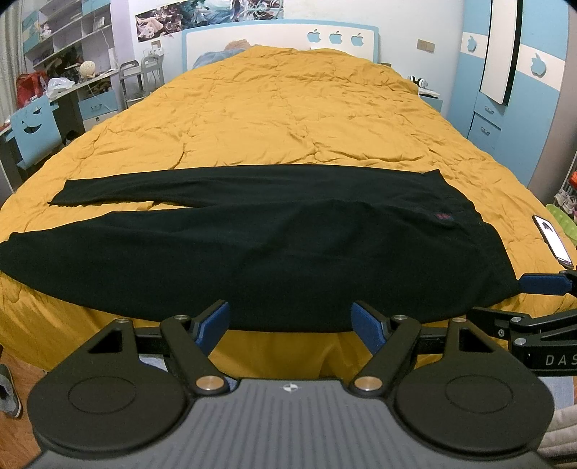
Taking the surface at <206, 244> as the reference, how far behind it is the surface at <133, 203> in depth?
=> The extra depth of the surface at <133, 203> over the surface at <206, 244> is 11.0 centimetres.
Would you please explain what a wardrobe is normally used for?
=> A wardrobe is normally used for storing clothes.
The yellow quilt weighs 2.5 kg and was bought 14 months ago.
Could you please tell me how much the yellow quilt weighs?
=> 2.5 kg
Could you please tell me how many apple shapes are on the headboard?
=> Three apple shapes
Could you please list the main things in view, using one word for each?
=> Bed, quilt, garment, chair, desk, wardrobe, phone, gripper
